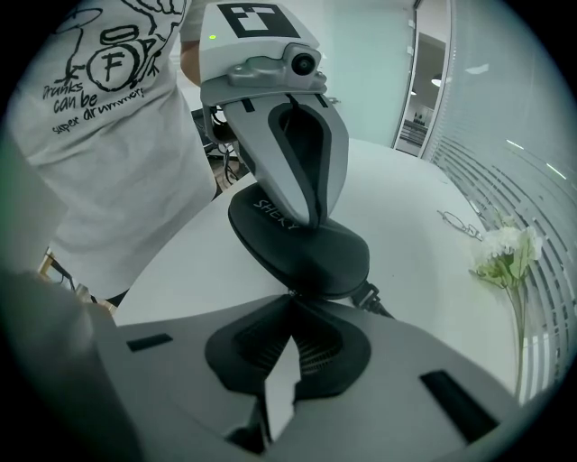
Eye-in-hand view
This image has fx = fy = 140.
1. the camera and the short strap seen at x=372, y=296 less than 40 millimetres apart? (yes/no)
No.
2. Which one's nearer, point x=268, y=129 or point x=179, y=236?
Point x=268, y=129.
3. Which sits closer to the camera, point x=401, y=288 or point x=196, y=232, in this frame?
Point x=401, y=288.
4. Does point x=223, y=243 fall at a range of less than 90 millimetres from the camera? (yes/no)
No.
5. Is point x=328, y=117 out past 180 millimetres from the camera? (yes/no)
No.
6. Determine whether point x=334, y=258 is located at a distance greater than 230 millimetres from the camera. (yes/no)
No.
